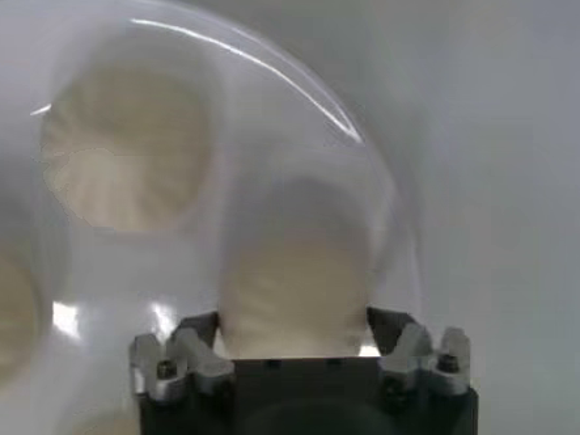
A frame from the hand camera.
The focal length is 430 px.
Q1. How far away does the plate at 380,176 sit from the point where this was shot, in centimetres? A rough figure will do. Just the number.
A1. 24

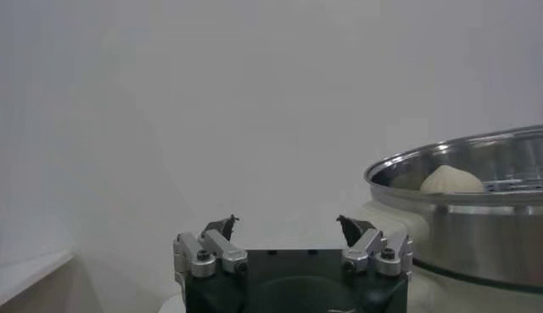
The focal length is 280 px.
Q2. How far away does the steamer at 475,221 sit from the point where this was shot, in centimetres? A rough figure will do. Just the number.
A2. 21

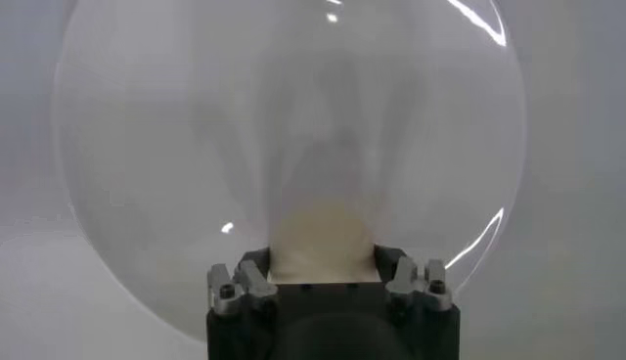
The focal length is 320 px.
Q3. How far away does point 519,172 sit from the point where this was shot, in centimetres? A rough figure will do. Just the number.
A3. 25

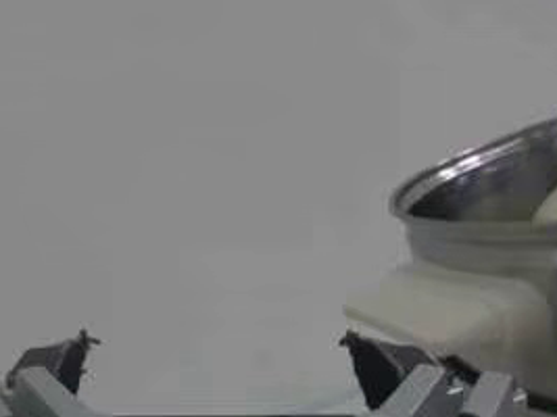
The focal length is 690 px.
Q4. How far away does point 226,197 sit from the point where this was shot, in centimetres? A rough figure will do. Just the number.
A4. 63

